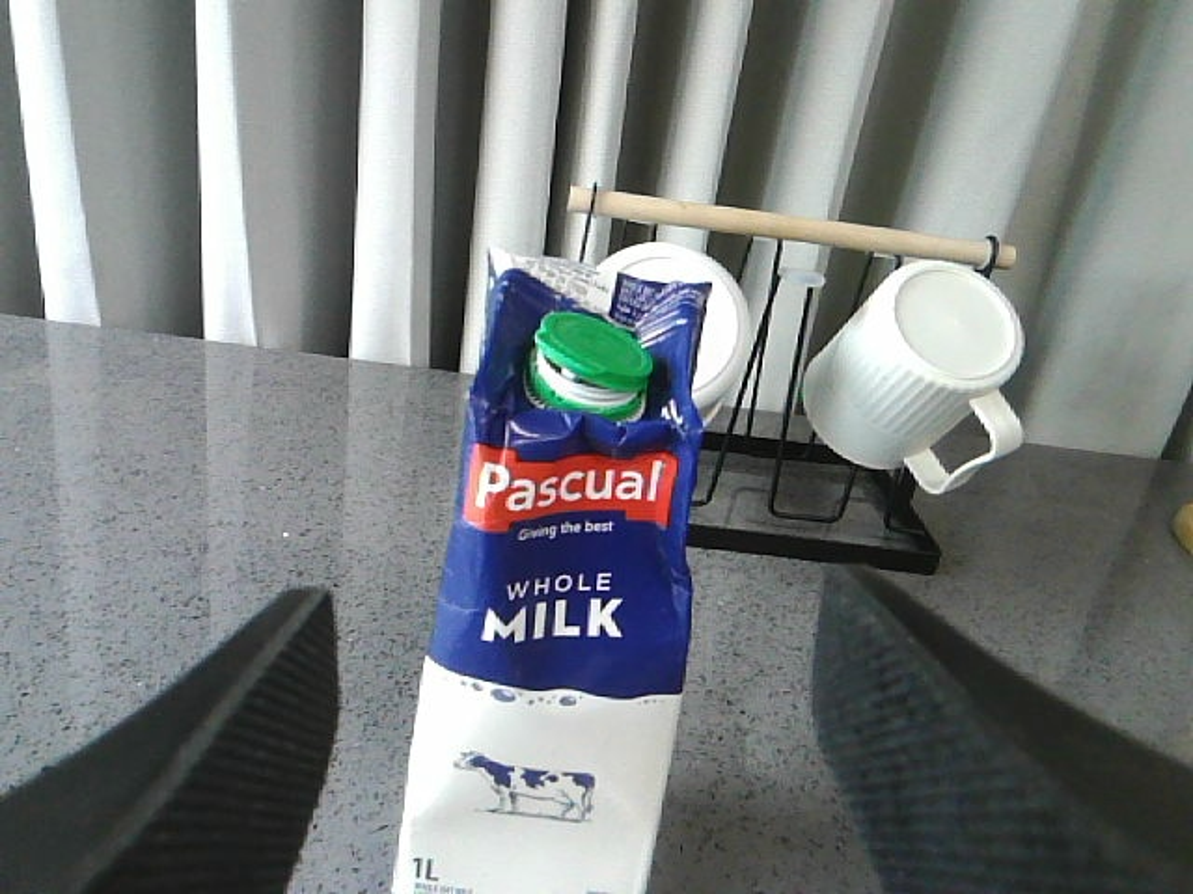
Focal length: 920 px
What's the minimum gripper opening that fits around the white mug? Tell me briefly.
Looks like 98 millimeters.
